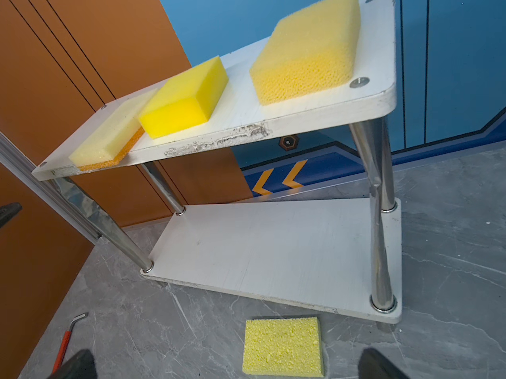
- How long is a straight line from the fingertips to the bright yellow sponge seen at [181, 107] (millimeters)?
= 211
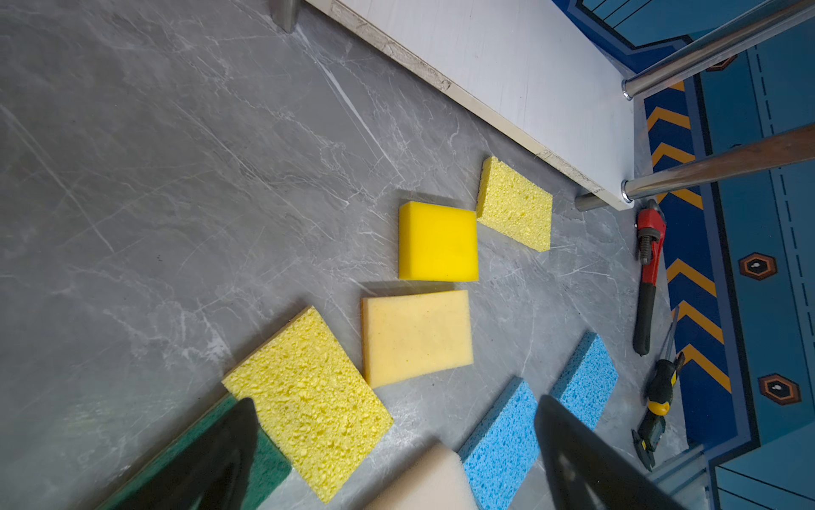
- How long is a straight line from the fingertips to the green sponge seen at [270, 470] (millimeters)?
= 162
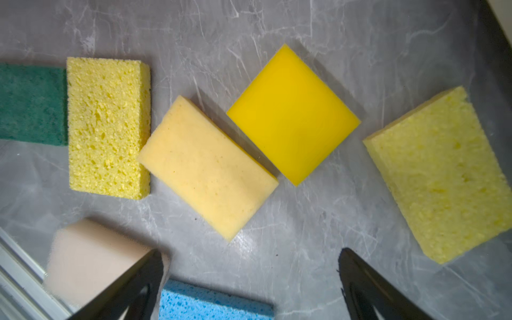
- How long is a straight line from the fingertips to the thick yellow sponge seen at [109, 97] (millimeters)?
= 184
